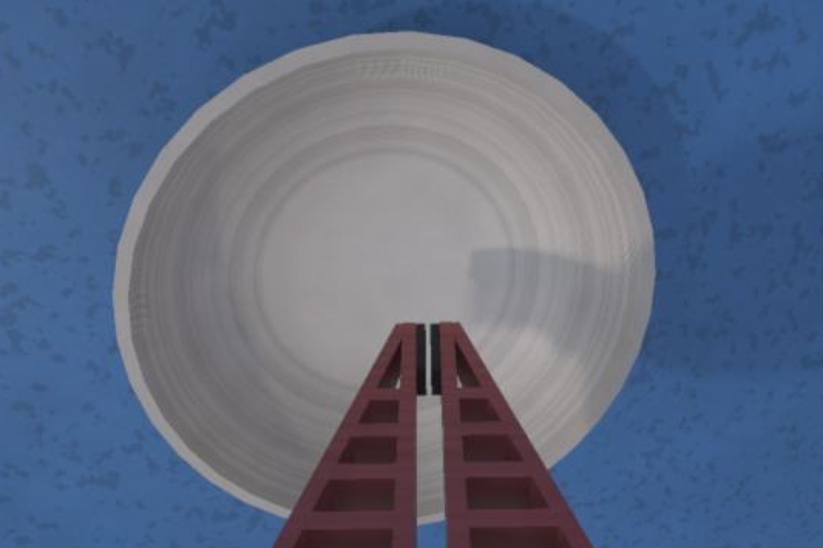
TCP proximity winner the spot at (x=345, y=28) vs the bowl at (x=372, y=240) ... bowl at (x=372, y=240)
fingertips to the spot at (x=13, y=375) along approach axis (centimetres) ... 1.3
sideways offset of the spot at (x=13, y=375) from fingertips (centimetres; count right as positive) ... -11.3
